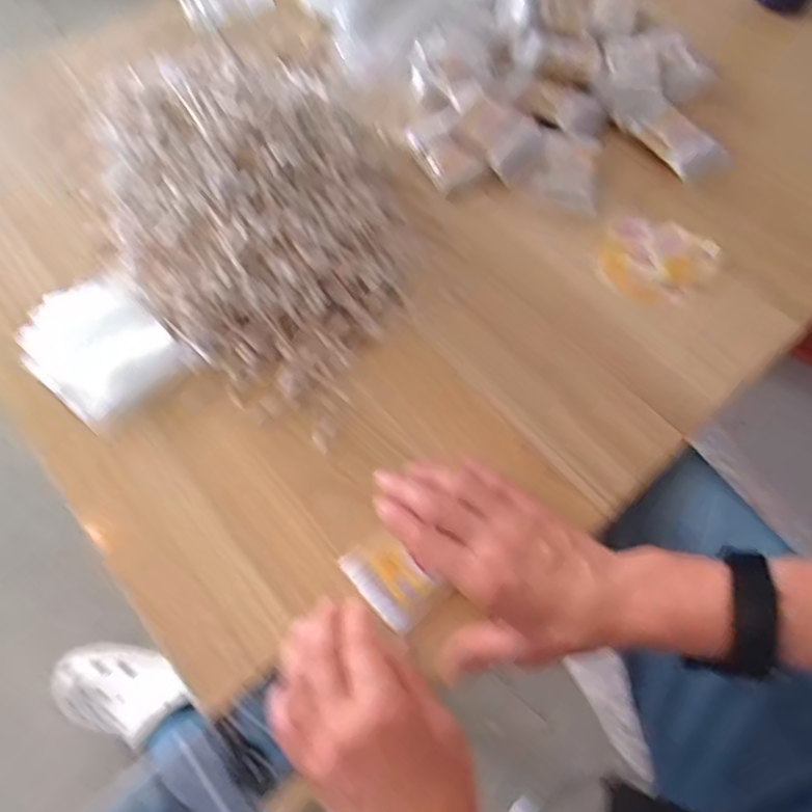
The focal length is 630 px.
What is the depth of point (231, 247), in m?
0.48
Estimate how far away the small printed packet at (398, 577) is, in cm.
43.9
